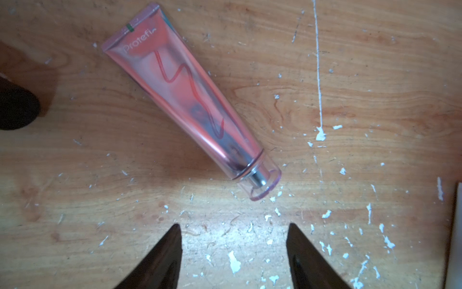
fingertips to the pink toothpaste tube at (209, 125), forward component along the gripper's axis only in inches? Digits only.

2.0

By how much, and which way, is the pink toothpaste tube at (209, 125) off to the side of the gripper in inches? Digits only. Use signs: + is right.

-0.7

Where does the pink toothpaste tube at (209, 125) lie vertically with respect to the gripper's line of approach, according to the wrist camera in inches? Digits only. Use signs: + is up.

1.7

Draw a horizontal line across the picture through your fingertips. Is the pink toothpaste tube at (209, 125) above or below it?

above

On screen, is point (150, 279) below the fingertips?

yes

